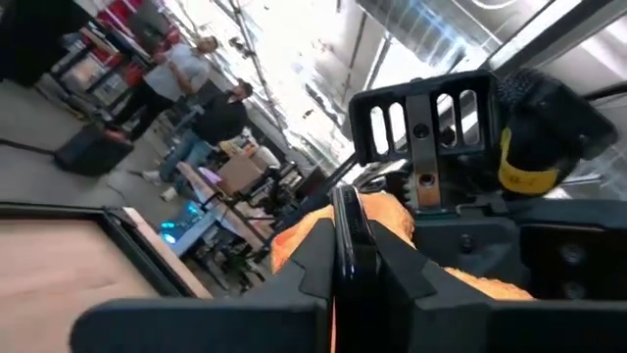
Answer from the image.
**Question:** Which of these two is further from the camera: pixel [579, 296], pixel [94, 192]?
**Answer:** pixel [94, 192]

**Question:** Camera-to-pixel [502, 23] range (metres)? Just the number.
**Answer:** 2.49

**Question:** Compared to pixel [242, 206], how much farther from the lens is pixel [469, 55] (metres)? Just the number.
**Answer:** 0.43

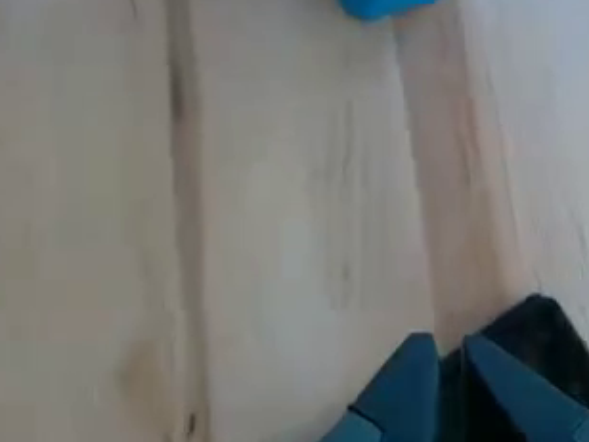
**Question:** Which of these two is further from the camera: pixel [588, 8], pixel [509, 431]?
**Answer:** pixel [588, 8]

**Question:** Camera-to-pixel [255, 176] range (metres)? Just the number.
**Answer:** 0.23

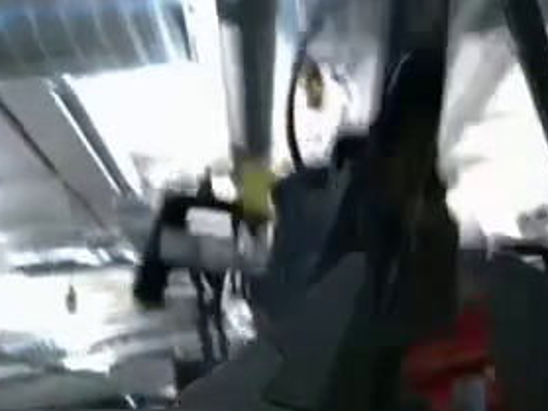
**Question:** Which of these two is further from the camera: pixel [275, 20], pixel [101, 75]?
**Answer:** pixel [101, 75]

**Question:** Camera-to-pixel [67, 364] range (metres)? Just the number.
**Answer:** 5.02

